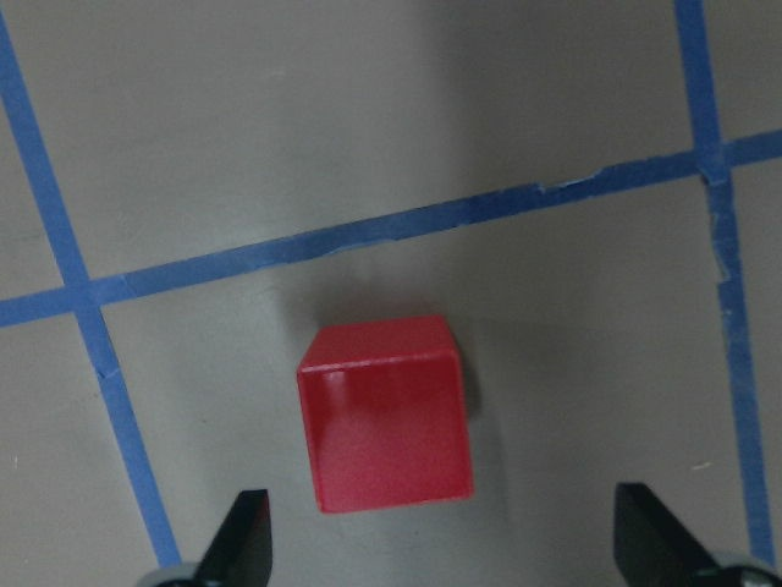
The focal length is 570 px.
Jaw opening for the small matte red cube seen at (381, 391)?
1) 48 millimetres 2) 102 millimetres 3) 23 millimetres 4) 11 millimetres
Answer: 1) 48 millimetres
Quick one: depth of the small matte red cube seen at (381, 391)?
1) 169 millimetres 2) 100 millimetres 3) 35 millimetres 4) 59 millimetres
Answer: 1) 169 millimetres
